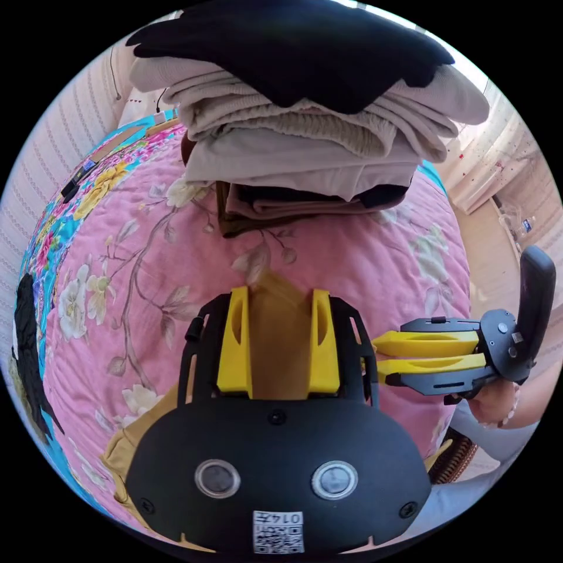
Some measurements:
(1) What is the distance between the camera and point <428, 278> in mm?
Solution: The distance between the camera and point <428, 278> comes out to 214 mm.
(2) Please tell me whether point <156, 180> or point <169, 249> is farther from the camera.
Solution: Of point <156, 180> and point <169, 249>, the more remote from the camera is point <156, 180>.
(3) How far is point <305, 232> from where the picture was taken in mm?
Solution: In camera coordinates, point <305, 232> has a depth of 218 mm.
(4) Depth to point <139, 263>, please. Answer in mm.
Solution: Along the camera's viewing axis, point <139, 263> is 170 mm out.
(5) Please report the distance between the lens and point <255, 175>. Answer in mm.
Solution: Point <255, 175> lies at roughly 128 mm from the camera.
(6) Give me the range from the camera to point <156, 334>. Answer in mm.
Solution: The distance between the lens and point <156, 334> is 154 mm.
